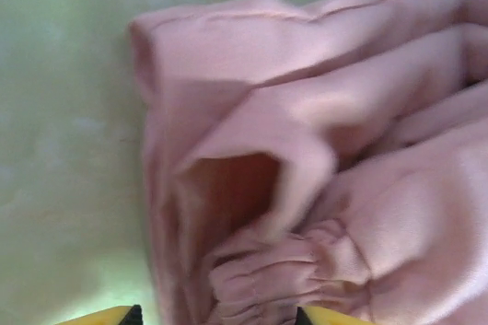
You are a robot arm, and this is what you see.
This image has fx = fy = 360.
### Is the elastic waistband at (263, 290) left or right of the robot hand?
The elastic waistband at (263, 290)? right.

